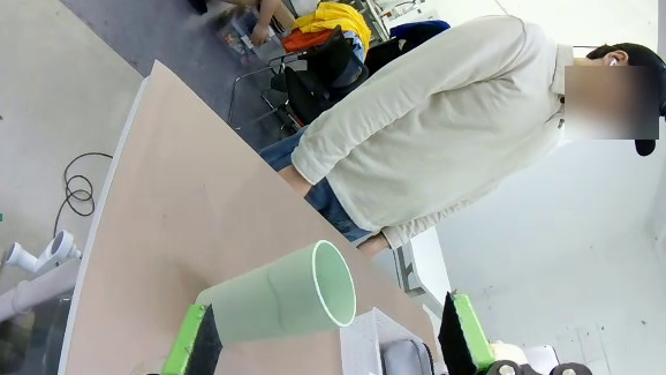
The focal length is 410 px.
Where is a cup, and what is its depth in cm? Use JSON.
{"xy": [280, 297], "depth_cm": 38.1}
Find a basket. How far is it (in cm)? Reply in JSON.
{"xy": [361, 366], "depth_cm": 66.4}
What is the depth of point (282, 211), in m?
0.70
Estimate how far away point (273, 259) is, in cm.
62.2
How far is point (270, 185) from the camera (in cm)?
69.5
